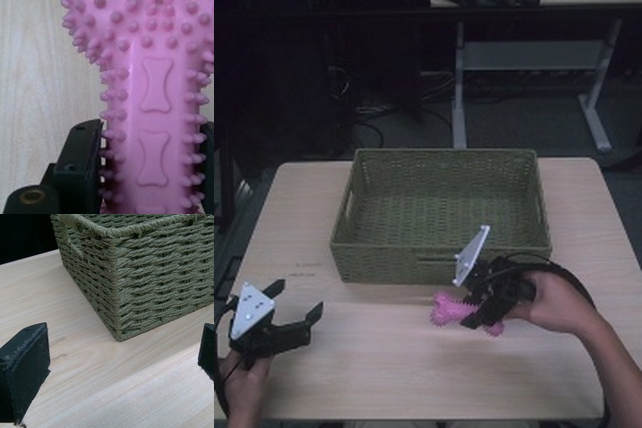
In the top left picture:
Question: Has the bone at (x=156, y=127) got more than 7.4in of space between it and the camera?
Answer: No

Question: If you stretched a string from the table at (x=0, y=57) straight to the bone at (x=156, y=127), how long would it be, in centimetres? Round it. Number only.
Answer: 15

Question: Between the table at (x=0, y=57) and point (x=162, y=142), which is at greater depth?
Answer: table at (x=0, y=57)

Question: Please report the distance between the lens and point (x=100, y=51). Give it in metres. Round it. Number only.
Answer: 0.08

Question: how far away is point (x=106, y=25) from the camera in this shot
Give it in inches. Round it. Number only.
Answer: 3

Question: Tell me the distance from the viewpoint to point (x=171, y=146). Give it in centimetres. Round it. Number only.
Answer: 8

